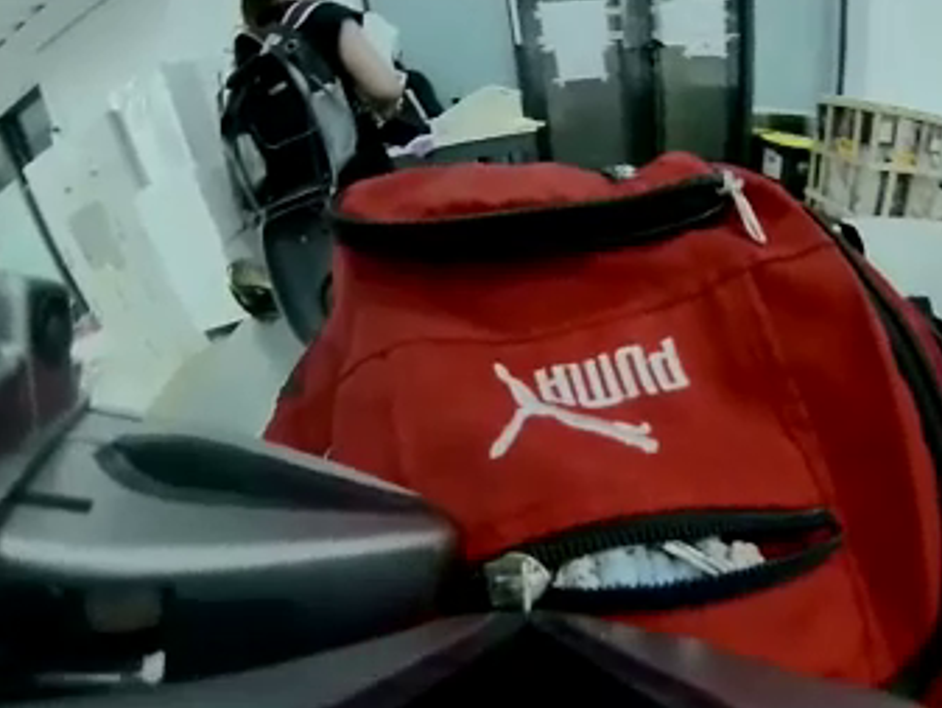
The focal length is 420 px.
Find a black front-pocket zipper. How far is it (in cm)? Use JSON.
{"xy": [786, 544], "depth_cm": 12.2}
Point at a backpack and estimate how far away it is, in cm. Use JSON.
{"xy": [283, 113], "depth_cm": 80.7}
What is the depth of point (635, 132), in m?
2.642
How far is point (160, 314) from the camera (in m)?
2.298
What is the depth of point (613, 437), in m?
0.140
